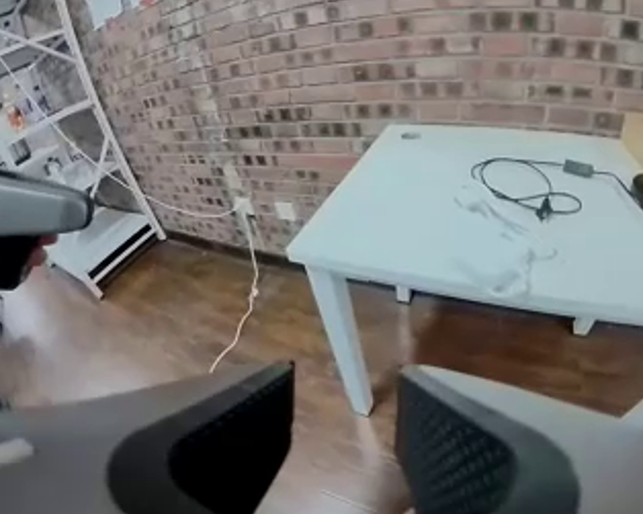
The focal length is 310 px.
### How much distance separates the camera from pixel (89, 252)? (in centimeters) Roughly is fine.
180

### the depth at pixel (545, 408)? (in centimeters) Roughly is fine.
7

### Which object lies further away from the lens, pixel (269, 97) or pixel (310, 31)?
pixel (269, 97)

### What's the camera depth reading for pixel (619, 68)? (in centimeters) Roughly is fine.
47

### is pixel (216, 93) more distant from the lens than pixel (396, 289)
No

